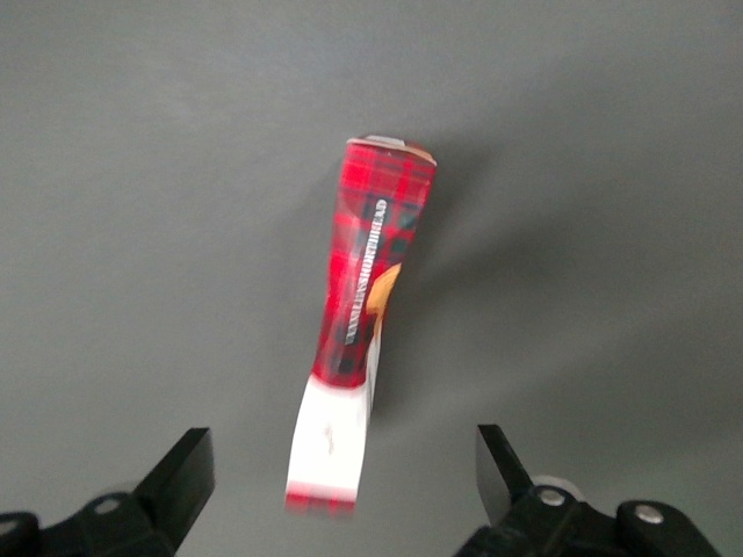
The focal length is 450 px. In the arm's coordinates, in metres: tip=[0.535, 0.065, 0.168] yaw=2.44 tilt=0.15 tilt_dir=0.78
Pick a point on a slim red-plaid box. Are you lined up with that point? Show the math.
Slim red-plaid box: at (369, 290)
Where the gripper would land: (352, 340)
Gap right in the picture ≈ 0.009 m
Gap up in the picture ≈ 0.028 m
Picture right, in the arm's axes = (cos(yaw), sin(yaw)) = (cos(2.44), sin(2.44)) = (-0.764, 0.645)
Picture up, in the arm's axes = (-sin(yaw), cos(yaw)) = (-0.645, -0.764)
Move = gap right * picture right + gap up * picture up = 0.009 * (-0.764, 0.645) + 0.028 * (-0.645, -0.764) = (-0.025, -0.016) m
New position = tip + move = (0.535, 0.065) + (-0.025, -0.016) = (0.510, 0.049) m
Distance to move = sqrt((-0.025)^2 + (-0.016)^2) = 0.030 m
Lined up (within 0.02 m)? 0.030 >= 0.02, so no
